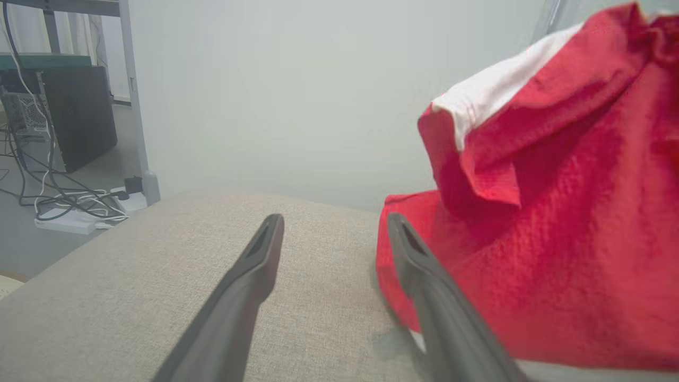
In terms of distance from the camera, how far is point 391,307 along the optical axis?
269 millimetres

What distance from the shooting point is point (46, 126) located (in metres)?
1.084

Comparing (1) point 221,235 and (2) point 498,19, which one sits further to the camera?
(2) point 498,19

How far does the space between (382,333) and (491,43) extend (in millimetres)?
673

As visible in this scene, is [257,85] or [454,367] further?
[257,85]

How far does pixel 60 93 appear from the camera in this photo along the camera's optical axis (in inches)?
44.43

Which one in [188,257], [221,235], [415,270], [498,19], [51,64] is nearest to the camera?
[415,270]

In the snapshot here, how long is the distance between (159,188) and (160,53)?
0.396 m

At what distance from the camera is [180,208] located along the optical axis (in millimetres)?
414

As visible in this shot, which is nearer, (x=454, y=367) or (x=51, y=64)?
(x=454, y=367)

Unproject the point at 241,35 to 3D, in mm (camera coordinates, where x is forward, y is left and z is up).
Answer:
(619, 233, 406)

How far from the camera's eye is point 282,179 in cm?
77.0

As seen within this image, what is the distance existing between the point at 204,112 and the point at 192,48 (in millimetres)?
154

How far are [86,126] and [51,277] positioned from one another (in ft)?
5.237

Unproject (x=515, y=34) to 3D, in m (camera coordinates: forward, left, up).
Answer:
(0.572, -0.401, 0.383)

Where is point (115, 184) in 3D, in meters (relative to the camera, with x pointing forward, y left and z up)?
(1.247, 1.090, 0.092)

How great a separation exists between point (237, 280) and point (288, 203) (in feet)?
1.323

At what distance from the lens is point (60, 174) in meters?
1.171

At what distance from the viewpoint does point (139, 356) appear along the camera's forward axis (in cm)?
20.0

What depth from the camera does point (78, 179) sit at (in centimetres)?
123.0

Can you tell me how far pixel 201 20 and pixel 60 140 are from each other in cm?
110.9

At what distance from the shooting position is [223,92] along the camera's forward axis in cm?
67.9

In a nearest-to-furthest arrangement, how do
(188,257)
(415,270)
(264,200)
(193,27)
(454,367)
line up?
(454,367) → (415,270) → (188,257) → (264,200) → (193,27)
